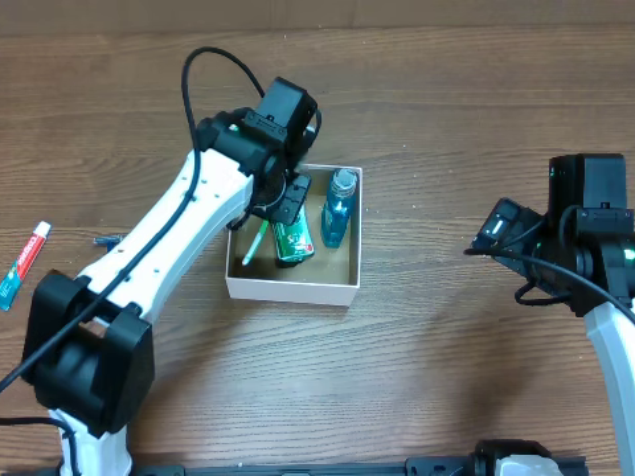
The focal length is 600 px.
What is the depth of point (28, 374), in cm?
48.6
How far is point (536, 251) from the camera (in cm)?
60.5
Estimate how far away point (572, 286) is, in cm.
49.5
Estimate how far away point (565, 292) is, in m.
0.65
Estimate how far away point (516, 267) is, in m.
0.65
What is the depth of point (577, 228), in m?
0.52
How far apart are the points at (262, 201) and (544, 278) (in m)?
0.30
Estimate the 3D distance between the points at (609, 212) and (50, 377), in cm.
48.8
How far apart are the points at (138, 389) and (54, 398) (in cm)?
6.7
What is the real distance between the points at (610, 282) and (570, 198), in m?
0.11
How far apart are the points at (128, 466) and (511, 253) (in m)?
0.49
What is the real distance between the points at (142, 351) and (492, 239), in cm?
41.9
